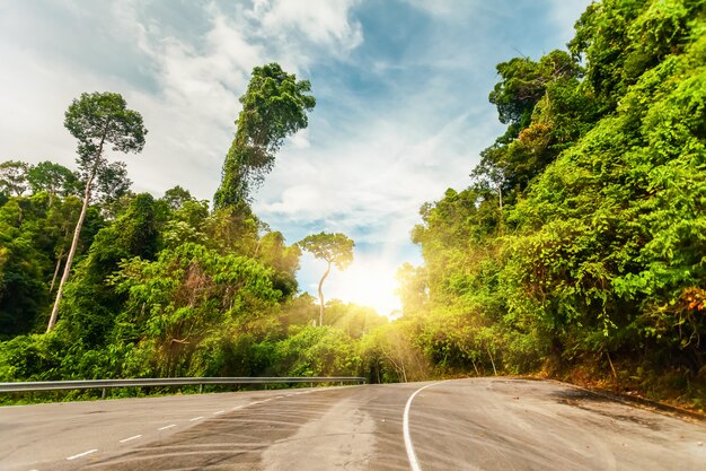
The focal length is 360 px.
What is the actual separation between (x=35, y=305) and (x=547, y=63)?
60663 millimetres

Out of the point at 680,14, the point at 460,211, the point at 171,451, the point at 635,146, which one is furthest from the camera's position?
the point at 460,211

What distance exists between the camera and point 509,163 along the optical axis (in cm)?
3591

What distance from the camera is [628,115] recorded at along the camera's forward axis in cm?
1178

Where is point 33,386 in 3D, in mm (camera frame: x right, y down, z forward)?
(-10577, 4999, 11789)

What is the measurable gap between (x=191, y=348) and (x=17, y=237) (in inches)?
1215

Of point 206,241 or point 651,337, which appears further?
point 206,241

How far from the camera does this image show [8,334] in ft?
115

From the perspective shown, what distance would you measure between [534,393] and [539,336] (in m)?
8.91

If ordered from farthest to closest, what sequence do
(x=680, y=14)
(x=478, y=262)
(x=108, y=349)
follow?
(x=478, y=262)
(x=108, y=349)
(x=680, y=14)

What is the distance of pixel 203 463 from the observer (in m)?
5.15

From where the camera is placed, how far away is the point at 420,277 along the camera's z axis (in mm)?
48719

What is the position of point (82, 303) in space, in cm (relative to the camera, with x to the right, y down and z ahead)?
(-1840, 461, 2428)

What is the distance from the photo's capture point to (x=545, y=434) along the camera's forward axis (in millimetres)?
7426

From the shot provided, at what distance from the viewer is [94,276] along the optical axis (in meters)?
25.3

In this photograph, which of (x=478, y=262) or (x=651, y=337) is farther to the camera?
(x=478, y=262)

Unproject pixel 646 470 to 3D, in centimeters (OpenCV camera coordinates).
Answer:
(436, 348, 529)

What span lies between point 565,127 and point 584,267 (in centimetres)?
1889

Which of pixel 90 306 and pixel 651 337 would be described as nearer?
pixel 651 337

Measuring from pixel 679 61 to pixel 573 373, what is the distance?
1643cm

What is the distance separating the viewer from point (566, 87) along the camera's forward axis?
27594mm

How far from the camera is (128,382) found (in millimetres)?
14484

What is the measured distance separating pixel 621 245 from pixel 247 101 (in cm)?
3890
